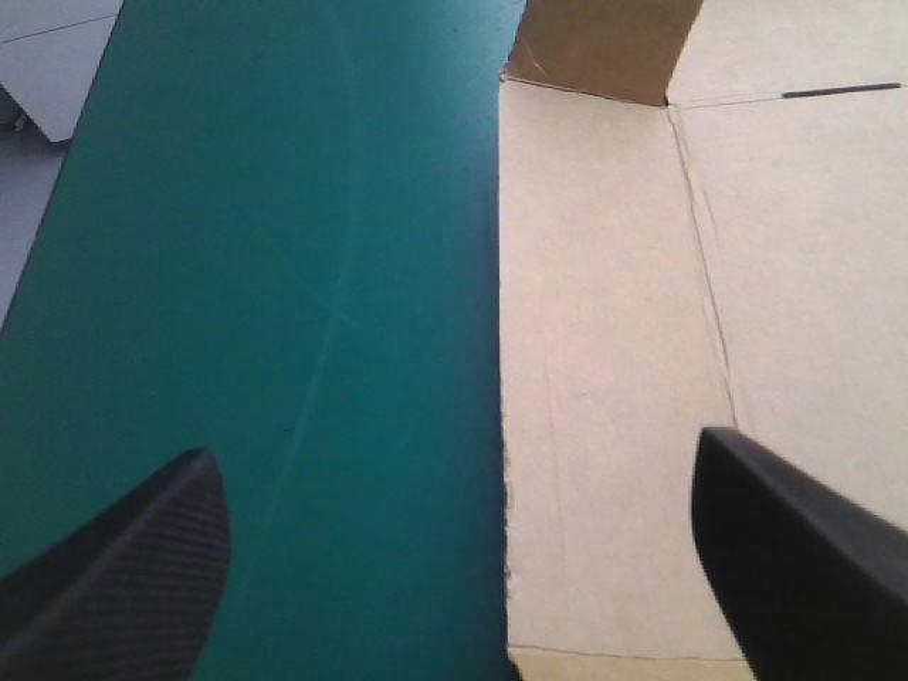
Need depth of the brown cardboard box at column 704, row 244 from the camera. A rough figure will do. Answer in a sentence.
It's 0.35 m away.
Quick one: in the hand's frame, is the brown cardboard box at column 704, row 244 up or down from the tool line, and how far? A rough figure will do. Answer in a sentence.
The gripper should go 0.02 m down.
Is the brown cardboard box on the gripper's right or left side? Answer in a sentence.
I'm going with right.
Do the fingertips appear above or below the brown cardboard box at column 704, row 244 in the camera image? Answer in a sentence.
The fingertips appear below the brown cardboard box at column 704, row 244 in the camera image.
